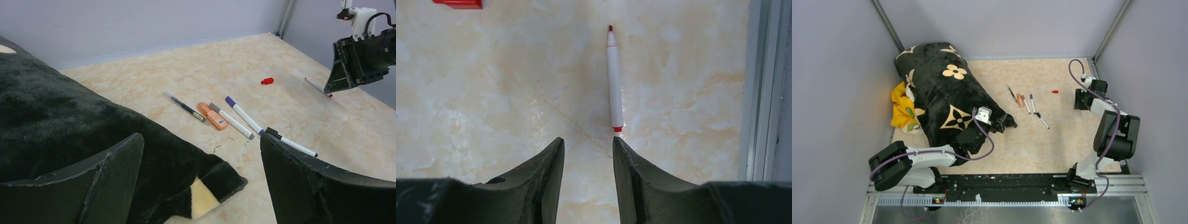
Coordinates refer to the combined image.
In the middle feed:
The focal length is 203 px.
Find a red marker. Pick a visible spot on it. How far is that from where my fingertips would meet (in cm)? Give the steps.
Where the fingertips would meet: pixel (588, 141), depth ~ 14.9 cm
Red marker: pixel (613, 79), depth ~ 17.3 cm
Ahead = object depth - fingertip depth = 17.3 - 14.9 = 2.4 cm
Right of the fingertips ~ 2.1 cm
Down from the fingertips ~ -4.9 cm
Distance = sqrt(ahead**2 + right**2 + down**2) = sqrt(2.4**2 + 2.1**2 + (-4.9)**2) = 5.8 cm
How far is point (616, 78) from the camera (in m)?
0.173
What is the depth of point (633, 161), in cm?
9.8
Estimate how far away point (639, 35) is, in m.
0.170
